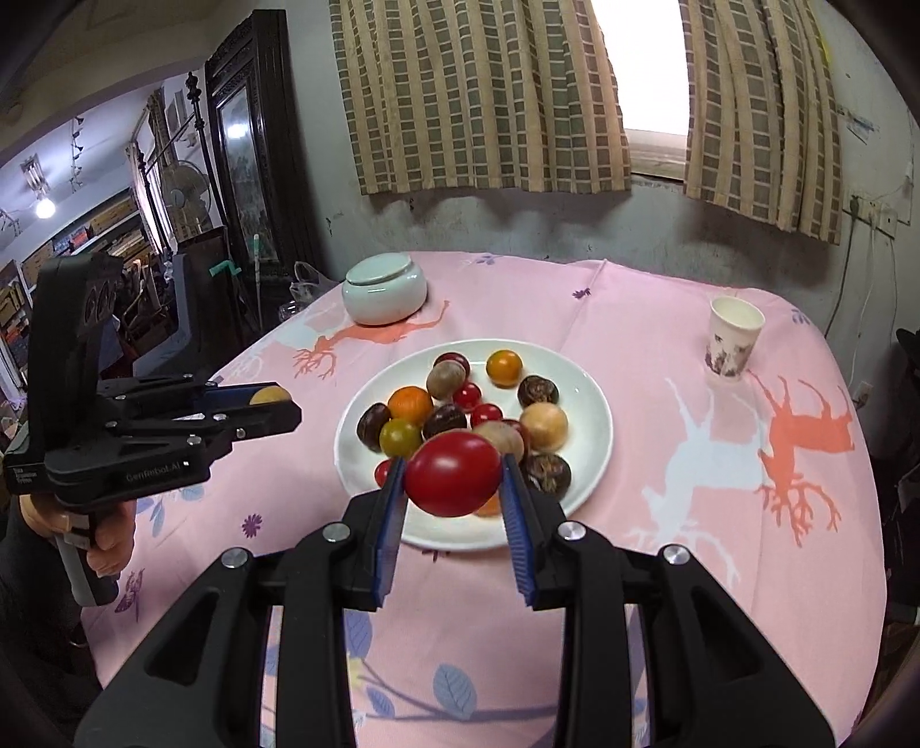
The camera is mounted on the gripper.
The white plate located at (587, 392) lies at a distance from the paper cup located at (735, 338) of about 183 mm.
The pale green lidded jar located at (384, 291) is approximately 136 mm in width.
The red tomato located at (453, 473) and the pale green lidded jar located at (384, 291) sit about 443 mm from each other.
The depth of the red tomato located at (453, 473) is 105 mm.
